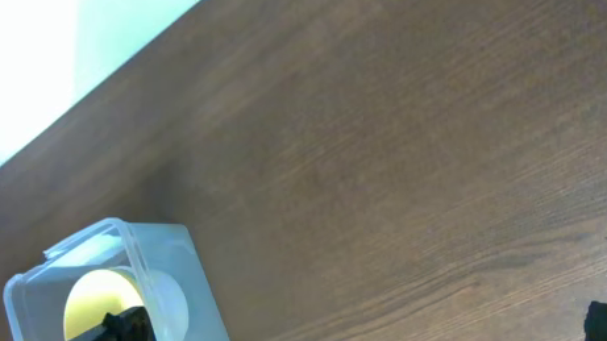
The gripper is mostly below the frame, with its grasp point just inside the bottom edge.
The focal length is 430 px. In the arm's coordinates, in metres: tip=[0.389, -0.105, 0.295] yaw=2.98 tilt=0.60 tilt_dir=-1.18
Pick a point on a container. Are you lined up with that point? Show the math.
Container: pixel (142, 248)
Going straight down, the gripper lands at: (476, 238)
Gap right in the picture ≈ -0.302 m
Gap up in the picture ≈ -0.015 m
Picture right, in the arm's axes = (cos(yaw), sin(yaw)) = (cos(2.98), sin(2.98)) = (-0.987, 0.161)
Picture up, in the arm's axes = (-sin(yaw), cos(yaw)) = (-0.161, -0.987)
Move = gap right * picture right + gap up * picture up = -0.302 * (-0.987, 0.161) + (-0.015) * (-0.161, -0.987) = (0.300, -0.034) m
New position = tip + move = (0.389, -0.105) + (0.300, -0.034) = (0.689, -0.139) m
Distance to move = sqrt(0.300^2 + (-0.034)^2) = 0.302 m
Lined up (within 0.02 m)? 0.302 >= 0.02, so no
